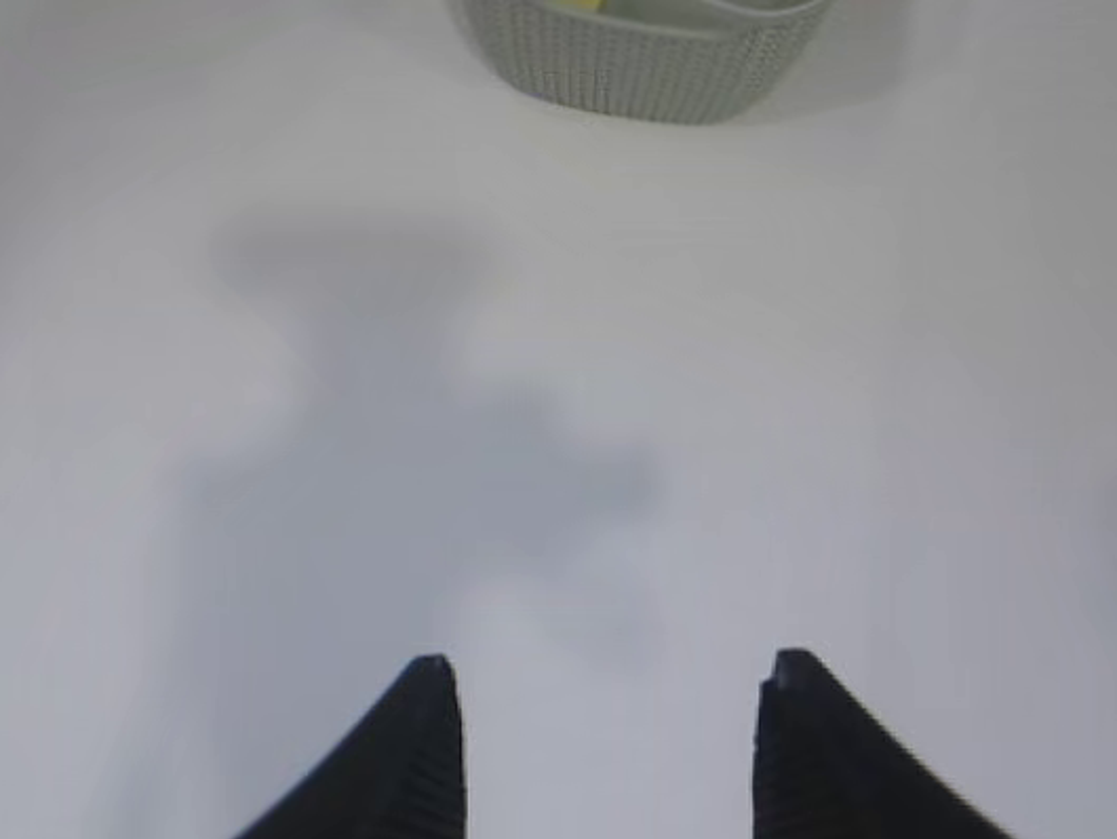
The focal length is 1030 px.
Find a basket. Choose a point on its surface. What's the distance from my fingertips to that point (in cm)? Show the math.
Where the fingertips would meet: pixel (605, 684), depth ~ 12.1 cm
Basket: pixel (664, 62), depth ~ 38.8 cm
Ahead = object depth - fingertip depth = 38.8 - 12.1 = 26.7 cm
Right of the fingertips ~ 2.0 cm
Down from the fingertips ~ -17.6 cm
Total distance = sqrt(ahead**2 + right**2 + down**2) = sqrt(26.7**2 + 2.0**2 + (-17.6)**2) = 32.0 cm
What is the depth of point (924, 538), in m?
0.409
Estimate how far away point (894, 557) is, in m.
0.406
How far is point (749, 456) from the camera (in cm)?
41.1
